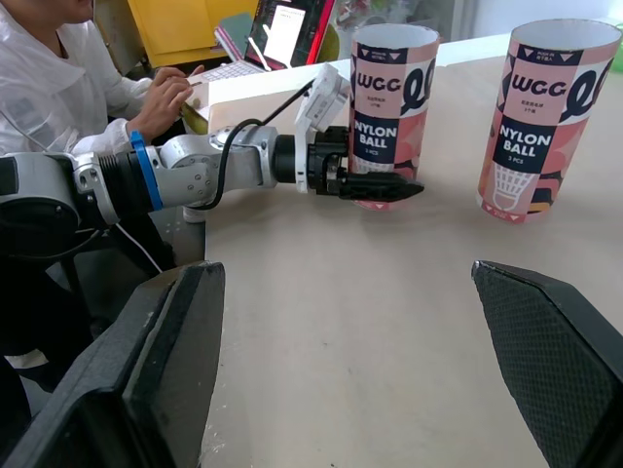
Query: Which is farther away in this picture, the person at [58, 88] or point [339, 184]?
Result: the person at [58, 88]
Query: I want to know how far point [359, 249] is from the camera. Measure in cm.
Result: 34.1 cm
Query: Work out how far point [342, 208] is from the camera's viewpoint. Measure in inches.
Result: 15.2 in
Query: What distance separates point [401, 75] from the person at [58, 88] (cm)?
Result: 77.4 cm
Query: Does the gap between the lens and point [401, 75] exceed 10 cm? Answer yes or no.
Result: yes
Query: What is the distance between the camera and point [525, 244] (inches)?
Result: 12.6 in
